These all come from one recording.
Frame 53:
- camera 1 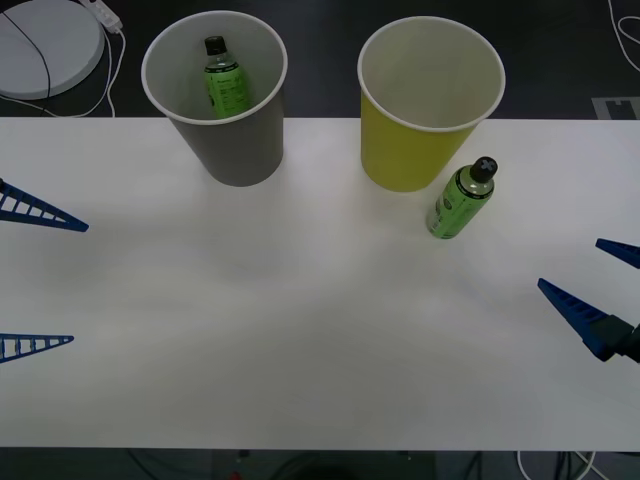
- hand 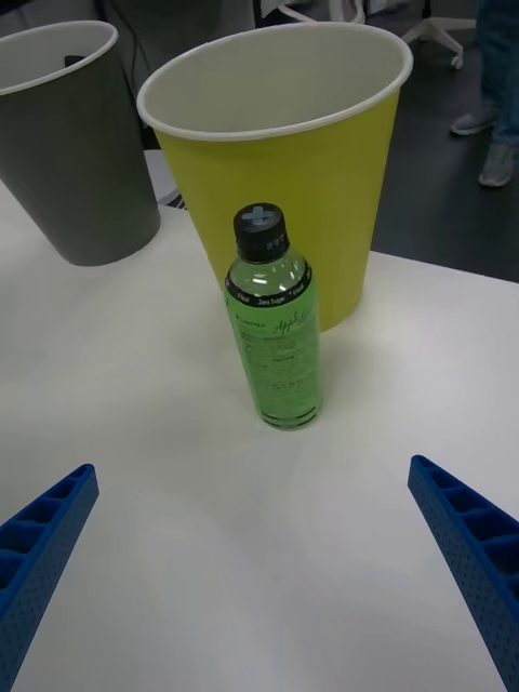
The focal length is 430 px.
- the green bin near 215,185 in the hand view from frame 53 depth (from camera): 0.307 m
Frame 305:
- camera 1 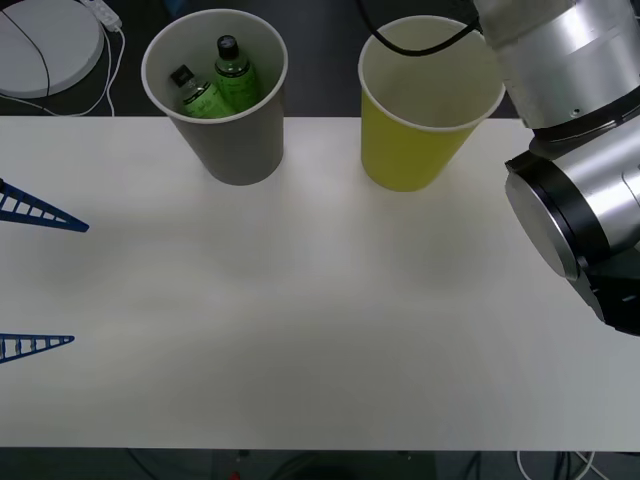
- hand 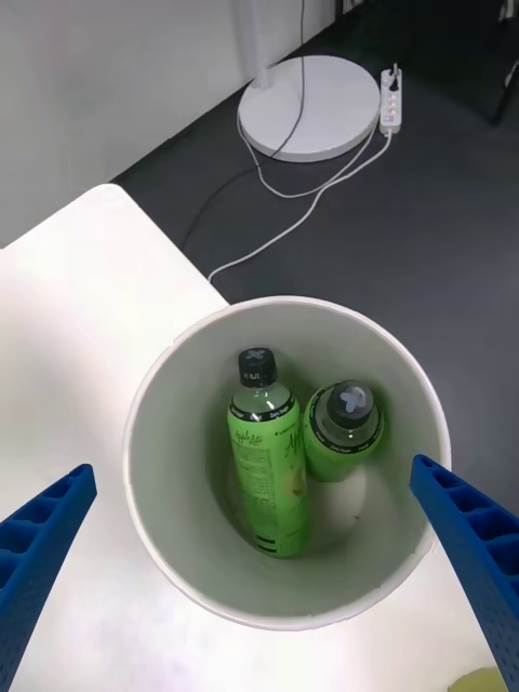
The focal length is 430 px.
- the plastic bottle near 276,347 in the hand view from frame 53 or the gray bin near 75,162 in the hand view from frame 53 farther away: the gray bin
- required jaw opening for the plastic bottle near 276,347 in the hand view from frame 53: 0.057 m
